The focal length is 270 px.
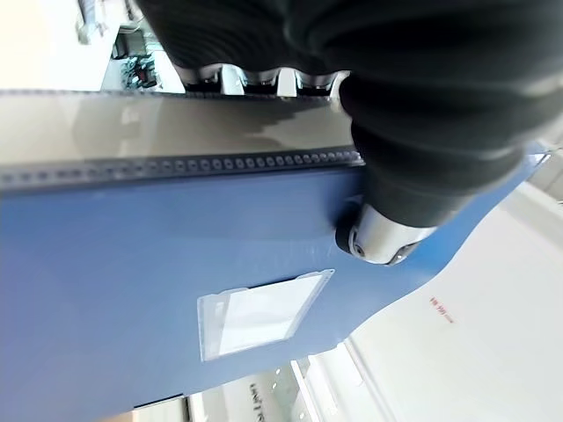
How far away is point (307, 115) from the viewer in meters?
0.106

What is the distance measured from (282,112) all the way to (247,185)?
0.037 meters

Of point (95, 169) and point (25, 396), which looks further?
point (25, 396)

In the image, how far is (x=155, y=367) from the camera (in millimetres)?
160

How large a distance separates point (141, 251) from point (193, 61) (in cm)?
6.8

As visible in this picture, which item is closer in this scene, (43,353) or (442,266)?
(43,353)

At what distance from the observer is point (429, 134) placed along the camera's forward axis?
6.1cm

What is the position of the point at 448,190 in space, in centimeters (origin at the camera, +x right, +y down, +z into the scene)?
(3.9, -0.9, 6.7)

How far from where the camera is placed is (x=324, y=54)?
69 millimetres

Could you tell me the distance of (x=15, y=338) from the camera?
112 millimetres

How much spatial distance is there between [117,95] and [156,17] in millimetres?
29

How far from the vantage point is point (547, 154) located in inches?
4.94

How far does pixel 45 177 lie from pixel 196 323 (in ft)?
0.322

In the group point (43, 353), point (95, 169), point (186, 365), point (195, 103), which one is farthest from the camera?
point (186, 365)

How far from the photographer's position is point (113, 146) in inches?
3.03

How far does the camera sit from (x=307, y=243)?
12.0cm

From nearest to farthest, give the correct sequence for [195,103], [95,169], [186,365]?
[95,169] → [195,103] → [186,365]

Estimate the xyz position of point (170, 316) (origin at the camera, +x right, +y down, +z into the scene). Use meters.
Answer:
(-0.056, 0.043, 0.131)

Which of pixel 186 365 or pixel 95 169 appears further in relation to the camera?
pixel 186 365

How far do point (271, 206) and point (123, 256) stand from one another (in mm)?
53

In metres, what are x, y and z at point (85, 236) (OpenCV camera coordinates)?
(-0.060, 0.003, 0.082)

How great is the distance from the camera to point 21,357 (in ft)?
0.407
